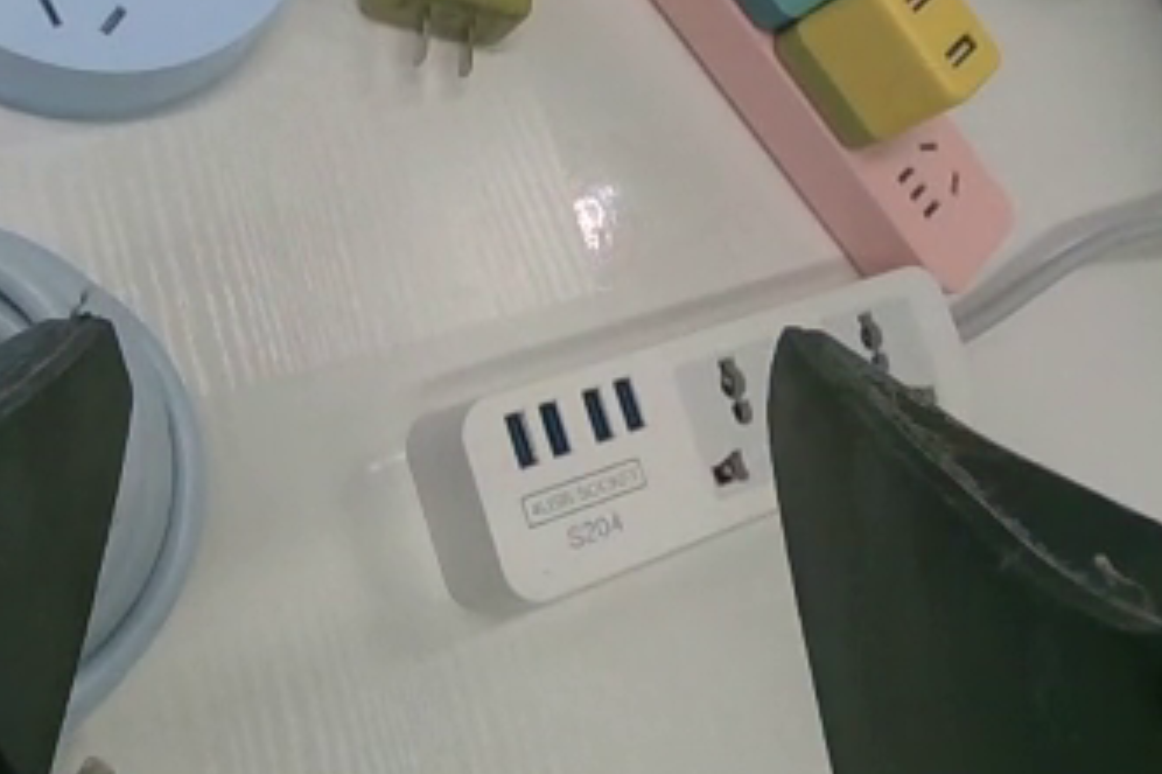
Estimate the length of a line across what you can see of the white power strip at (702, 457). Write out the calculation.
Real size ≈ 4.7 cm
Endpoints: (657, 344), (730, 525)
Apparent size = √((730 − 657)² + (525 − 344)²) = 195 px
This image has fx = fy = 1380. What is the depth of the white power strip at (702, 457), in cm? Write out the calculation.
Depth = focal length × real size / apparent size = 1380 × 4.7 / 195 = 33.3 cm
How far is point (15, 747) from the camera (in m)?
0.115
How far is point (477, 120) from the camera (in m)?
0.370
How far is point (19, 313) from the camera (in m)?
0.257
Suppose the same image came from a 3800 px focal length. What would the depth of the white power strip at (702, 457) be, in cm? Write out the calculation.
Depth = focal length × real size / apparent size = 3800 × 4.7 / 195 = 91.6 cm
